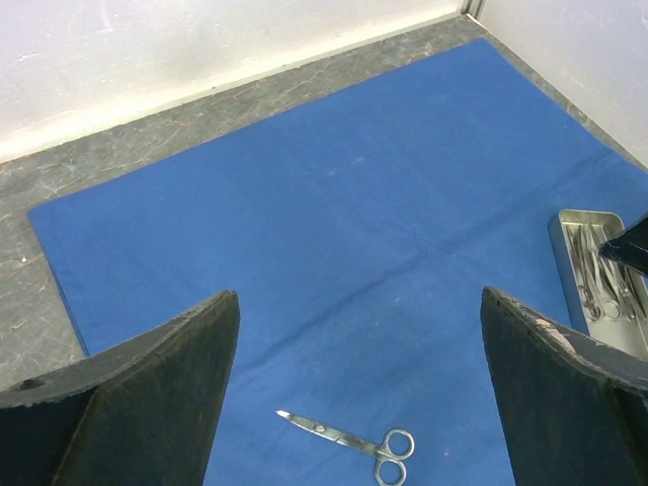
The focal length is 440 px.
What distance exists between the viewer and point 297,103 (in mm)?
649

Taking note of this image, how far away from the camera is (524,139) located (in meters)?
0.63

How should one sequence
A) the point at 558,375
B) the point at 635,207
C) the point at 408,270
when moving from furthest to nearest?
the point at 635,207
the point at 408,270
the point at 558,375

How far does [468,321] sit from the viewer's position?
18.85 inches

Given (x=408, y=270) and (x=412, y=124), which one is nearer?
(x=408, y=270)

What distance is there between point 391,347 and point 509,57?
590 millimetres

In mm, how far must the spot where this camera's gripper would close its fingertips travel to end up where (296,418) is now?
316

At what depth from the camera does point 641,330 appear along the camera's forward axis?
1.542 ft

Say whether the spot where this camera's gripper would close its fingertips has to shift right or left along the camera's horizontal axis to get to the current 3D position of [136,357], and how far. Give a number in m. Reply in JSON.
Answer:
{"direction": "left", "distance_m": 0.050}

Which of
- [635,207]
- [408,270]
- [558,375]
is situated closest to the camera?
[558,375]

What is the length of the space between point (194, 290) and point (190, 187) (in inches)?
5.57

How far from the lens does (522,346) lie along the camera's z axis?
104mm

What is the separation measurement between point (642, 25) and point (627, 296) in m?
0.40

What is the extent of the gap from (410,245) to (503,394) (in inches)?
16.35

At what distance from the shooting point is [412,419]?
425mm

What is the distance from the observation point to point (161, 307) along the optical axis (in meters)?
0.48

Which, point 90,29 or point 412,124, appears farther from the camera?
point 412,124

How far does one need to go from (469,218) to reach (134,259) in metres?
0.40

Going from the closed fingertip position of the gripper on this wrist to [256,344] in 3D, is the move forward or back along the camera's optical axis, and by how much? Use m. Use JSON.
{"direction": "forward", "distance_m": 0.312}

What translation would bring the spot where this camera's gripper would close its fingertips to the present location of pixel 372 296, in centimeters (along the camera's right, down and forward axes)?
(4.3, 4.1, 34.3)

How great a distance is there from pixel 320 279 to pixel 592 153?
46.0 cm

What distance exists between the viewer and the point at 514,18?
2.499ft

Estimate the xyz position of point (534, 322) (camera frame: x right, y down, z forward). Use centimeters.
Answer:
(5.2, 2.0, 10.3)

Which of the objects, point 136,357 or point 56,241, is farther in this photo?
point 56,241

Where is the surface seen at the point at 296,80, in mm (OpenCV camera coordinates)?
(-41, -249, 676)

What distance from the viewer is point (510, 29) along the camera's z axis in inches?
30.64

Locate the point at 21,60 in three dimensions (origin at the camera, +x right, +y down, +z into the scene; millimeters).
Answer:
(-342, -208, 527)
